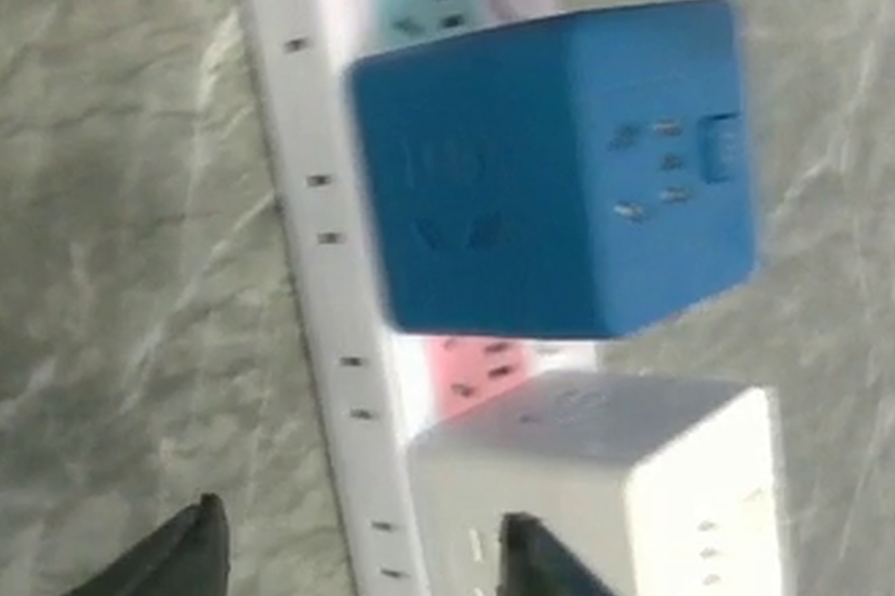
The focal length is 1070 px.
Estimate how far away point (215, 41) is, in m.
0.234
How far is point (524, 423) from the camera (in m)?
0.240
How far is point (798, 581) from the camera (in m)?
0.469
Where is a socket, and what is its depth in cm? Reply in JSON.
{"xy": [652, 475], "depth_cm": 21.2}
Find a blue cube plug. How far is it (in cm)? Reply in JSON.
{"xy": [554, 158], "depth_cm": 18.8}
